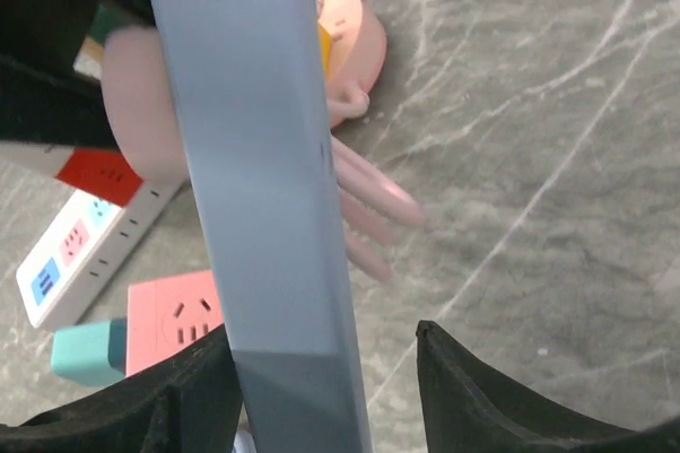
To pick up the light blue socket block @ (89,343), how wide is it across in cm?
I'd put it at 3.8 centimeters.
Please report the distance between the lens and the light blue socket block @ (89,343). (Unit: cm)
Close to 25.2 centimeters.
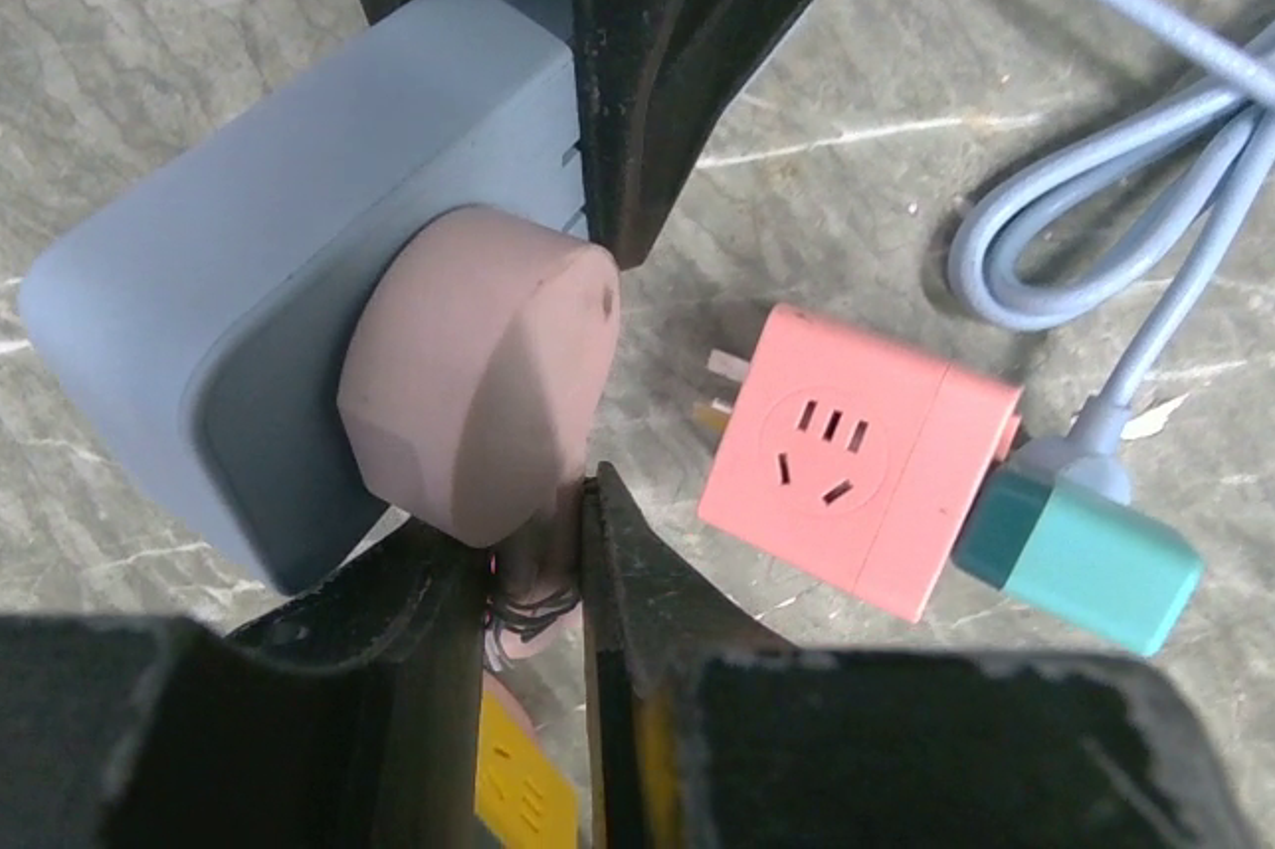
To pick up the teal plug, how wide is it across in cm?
I'd put it at 2.7 centimeters.
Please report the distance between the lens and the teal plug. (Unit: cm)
Close to 18.6 centimeters.
